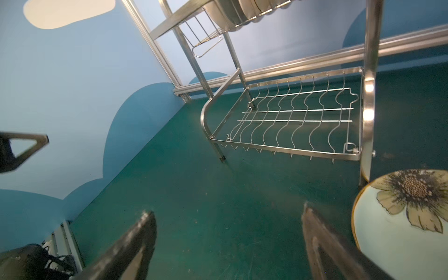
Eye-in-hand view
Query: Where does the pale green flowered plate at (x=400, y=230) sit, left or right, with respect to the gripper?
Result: Right
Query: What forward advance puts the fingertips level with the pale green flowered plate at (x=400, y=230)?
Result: ~2.9 in
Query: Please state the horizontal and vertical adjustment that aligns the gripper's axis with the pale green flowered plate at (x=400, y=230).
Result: Right 9.2 in, then down 4.6 in
